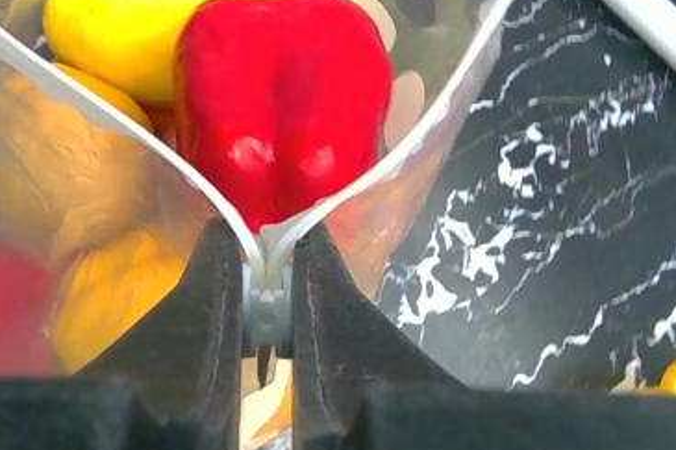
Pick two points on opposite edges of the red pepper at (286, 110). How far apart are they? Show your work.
True span ≈ 5.8 cm
Endpoints: (177, 116), (387, 105)
Span in pixels = √((387 - 177)² + (116 - 105)²) = 210 px
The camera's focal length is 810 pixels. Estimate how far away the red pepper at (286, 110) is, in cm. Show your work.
Depth = focal length · true span / span in pixels = 810 · 5.8 / 210 = 22.4 cm
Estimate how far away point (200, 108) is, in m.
0.211
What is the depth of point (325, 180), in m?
0.204
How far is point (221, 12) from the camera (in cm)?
22.4
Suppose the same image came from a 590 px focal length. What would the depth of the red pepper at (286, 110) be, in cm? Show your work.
Depth = focal length · true span / span in pixels = 590 · 5.8 / 210 = 16.3 cm
